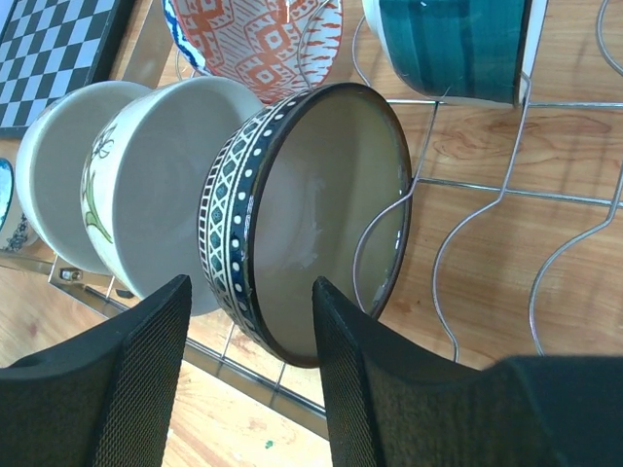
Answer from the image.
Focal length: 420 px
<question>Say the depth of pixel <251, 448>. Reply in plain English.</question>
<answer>From the viewpoint of this photo, pixel <251, 448> is 257 millimetres away.</answer>
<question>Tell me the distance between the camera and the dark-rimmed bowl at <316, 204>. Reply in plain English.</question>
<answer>The estimated depth of the dark-rimmed bowl at <316, 204> from the camera is 196 millimetres.</answer>
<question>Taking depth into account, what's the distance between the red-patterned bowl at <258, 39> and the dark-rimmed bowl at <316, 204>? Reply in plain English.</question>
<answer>In the real scene, the red-patterned bowl at <258, 39> and the dark-rimmed bowl at <316, 204> are separated by 142 millimetres, point to point.</answer>
